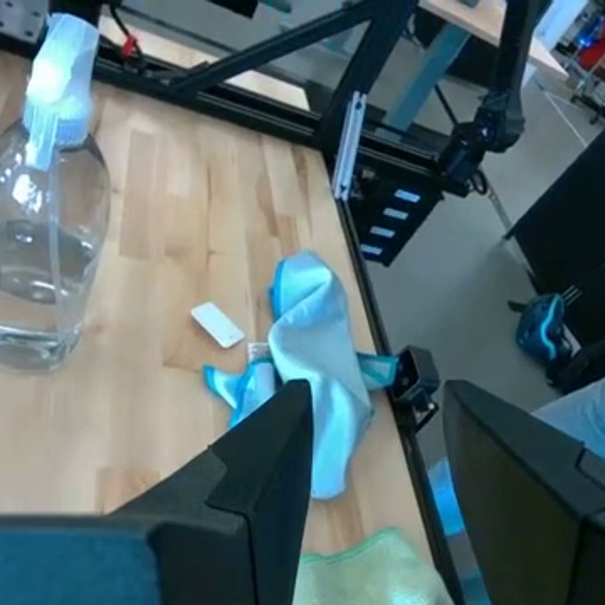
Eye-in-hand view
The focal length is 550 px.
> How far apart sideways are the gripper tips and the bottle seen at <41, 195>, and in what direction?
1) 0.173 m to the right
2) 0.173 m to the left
2
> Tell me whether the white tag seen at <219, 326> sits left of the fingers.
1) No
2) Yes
2
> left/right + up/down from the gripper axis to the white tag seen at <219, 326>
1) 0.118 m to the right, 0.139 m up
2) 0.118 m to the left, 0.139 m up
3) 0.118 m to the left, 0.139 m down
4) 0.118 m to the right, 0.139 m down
3
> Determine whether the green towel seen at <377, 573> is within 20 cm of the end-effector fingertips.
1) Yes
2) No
2
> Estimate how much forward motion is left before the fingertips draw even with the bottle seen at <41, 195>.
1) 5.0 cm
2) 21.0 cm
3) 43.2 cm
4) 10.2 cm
2
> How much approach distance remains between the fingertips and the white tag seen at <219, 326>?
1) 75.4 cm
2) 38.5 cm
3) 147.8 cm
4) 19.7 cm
2
